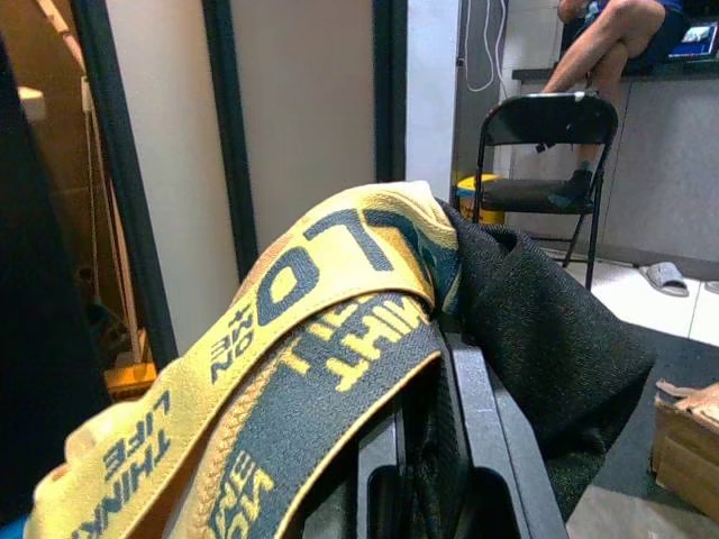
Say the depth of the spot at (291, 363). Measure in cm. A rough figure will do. 8
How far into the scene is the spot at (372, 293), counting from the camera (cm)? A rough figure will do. 8
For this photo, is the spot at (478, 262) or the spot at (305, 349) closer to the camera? spot at (305, 349)
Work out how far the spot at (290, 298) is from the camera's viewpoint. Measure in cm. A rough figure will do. 9
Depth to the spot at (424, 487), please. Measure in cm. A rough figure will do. 8
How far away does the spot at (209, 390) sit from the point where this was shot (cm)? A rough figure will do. 9
